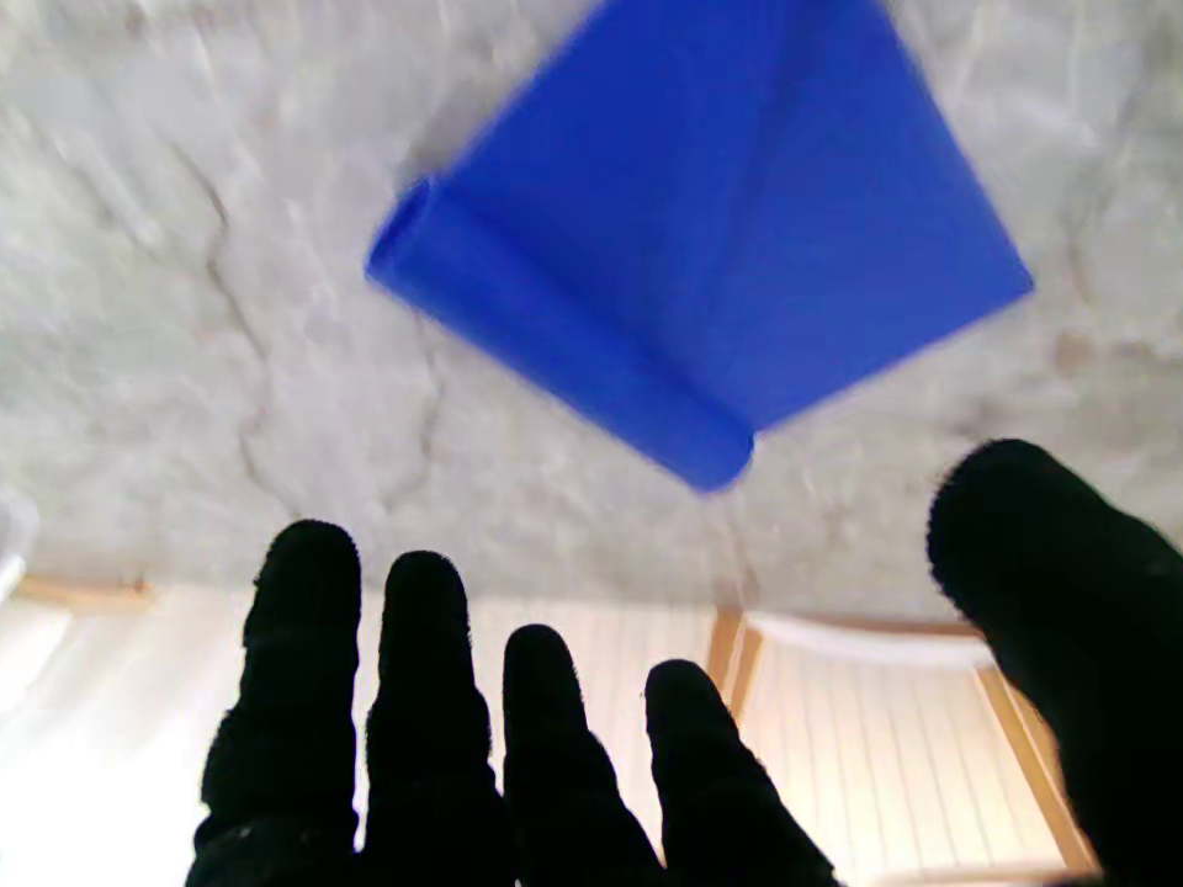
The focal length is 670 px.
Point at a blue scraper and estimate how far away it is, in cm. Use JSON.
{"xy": [703, 260], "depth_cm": 14.7}
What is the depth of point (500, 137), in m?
0.130
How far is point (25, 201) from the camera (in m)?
0.157
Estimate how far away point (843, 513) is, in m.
0.254
